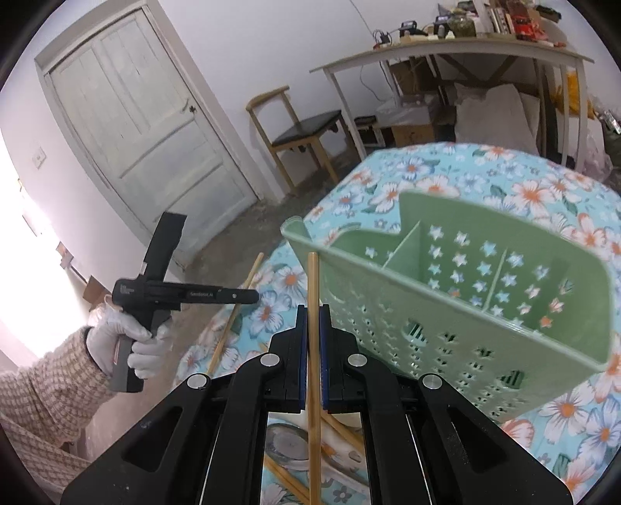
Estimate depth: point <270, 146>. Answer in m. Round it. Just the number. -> 1.3
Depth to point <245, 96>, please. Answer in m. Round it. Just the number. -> 1.2
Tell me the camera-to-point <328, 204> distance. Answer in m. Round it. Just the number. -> 0.4
